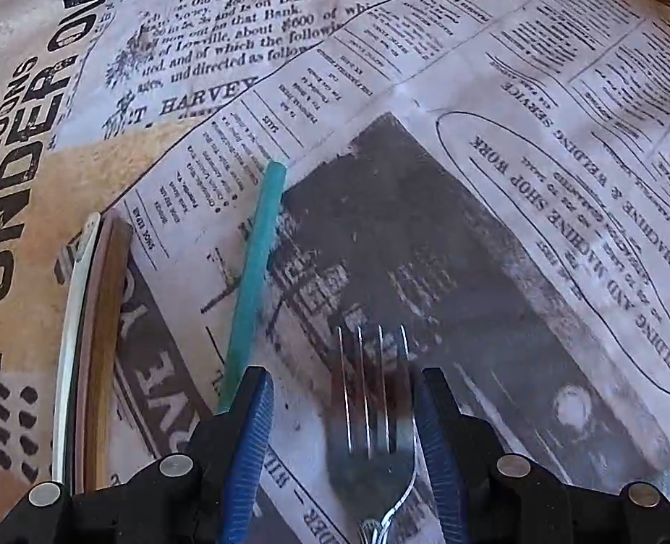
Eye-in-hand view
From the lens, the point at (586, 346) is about 12.3cm away.
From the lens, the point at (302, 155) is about 16.3cm away.
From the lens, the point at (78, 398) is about 14.2cm away.
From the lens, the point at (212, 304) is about 14.8cm away.
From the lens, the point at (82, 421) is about 13.9cm away.
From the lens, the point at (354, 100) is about 16.7cm away.
